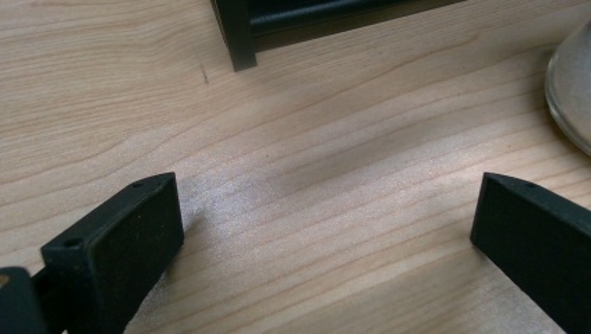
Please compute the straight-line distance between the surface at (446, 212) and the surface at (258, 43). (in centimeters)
10 cm
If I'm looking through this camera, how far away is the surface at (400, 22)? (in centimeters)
14 cm
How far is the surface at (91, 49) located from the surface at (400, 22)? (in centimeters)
14 cm
